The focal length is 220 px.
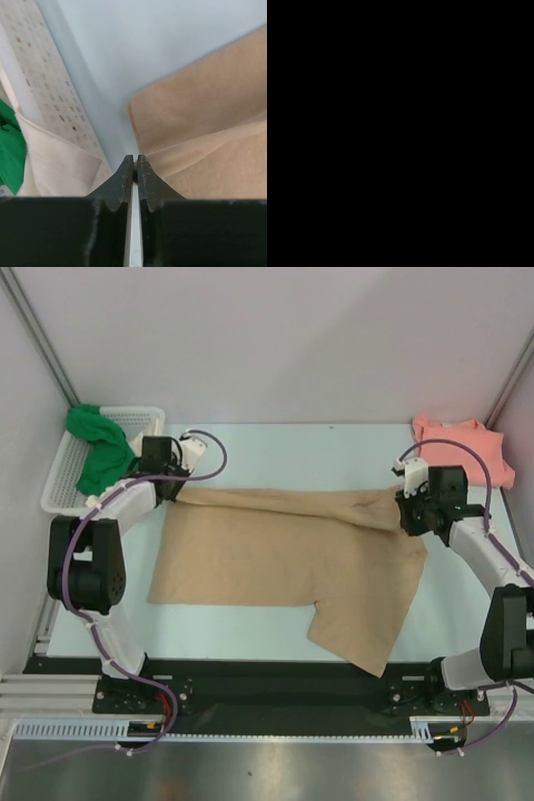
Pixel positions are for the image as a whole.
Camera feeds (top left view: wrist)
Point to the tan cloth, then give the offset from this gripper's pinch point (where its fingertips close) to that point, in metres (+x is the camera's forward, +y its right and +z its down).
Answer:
[224, 111], offset (0.042, 0.080, -0.038)

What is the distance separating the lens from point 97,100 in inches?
9.66

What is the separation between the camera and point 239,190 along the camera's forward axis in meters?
0.20

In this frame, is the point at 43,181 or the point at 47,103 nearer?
the point at 43,181

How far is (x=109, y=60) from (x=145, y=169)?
156mm

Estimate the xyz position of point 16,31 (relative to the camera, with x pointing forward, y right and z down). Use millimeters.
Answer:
(185, -100, -86)

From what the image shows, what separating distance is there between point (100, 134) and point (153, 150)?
66mm

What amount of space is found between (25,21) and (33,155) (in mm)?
145

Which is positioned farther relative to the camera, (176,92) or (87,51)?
(87,51)

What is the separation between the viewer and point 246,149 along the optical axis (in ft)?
0.62

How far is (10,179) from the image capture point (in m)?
0.23

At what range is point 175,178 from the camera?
22.1 cm

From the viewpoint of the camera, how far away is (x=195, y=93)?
0.20 m

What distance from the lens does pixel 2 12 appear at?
180 mm

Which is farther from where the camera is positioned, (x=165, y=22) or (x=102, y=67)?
(x=102, y=67)

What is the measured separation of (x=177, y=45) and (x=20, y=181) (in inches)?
8.02

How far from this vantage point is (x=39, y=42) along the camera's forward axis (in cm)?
21.9

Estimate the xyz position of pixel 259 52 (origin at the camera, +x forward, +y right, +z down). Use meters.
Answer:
(0.173, 0.101, -0.065)
